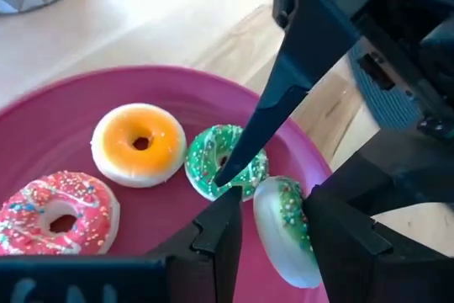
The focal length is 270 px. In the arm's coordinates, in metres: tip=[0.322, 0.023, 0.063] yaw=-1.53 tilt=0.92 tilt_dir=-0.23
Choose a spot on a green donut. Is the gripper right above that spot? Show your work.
Green donut: pixel (213, 143)
Where the gripper would land: (279, 201)
Offset right in the image ~ -0.022 m
Offset up in the image ~ 0.048 m
Image right, in the arm's axes = (cos(yaw), sin(yaw)) = (cos(-1.53), sin(-1.53)) = (0.041, -0.999)
Image up, in the arm's axes = (-sin(yaw), cos(yaw)) = (0.999, 0.041)
Move = offset right * image right + offset up * image up = -0.022 * (0.041, -0.999) + 0.048 * (0.999, 0.041) = (0.047, 0.024) m
Goal = tip + move = (0.322, 0.023) + (0.047, 0.024) = (0.369, 0.047) m
Length of the move = sqrt(0.047**2 + 0.024**2) = 0.053 m
Lined up (within 0.02 m)? 0.053 >= 0.02, so no
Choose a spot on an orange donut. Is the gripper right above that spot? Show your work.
Orange donut: pixel (139, 141)
Where the gripper would land: (279, 201)
Offset right in the image ~ -0.064 m
Offset up in the image ~ 0.048 m
Image right, in the arm's axes = (cos(yaw), sin(yaw)) = (cos(-1.53), sin(-1.53)) = (0.041, -0.999)
Image up, in the arm's axes = (-sin(yaw), cos(yaw)) = (0.999, 0.041)
Move = offset right * image right + offset up * image up = -0.064 * (0.041, -0.999) + 0.048 * (0.999, 0.041) = (0.045, 0.066) m
Goal = tip + move = (0.322, 0.023) + (0.045, 0.066) = (0.367, 0.089) m
Length of the move = sqrt(0.045**2 + 0.066**2) = 0.080 m
Lined up (within 0.02 m)? 0.080 >= 0.02, so no
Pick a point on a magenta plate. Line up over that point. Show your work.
Magenta plate: pixel (38, 133)
Where the gripper would land: (279, 201)
Offset right in the image ~ -0.113 m
Offset up in the image ~ 0.043 m
Image right, in the arm's axes = (cos(yaw), sin(yaw)) = (cos(-1.53), sin(-1.53)) = (0.041, -0.999)
Image up, in the arm's axes = (-sin(yaw), cos(yaw)) = (0.999, 0.041)
Move = offset right * image right + offset up * image up = -0.113 * (0.041, -0.999) + 0.043 * (0.999, 0.041) = (0.038, 0.115) m
Goal = tip + move = (0.322, 0.023) + (0.038, 0.115) = (0.360, 0.138) m
Length of the move = sqrt(0.038**2 + 0.115**2) = 0.121 m
Lined up already (within 0.02 m)? 0.121 >= 0.02, so no
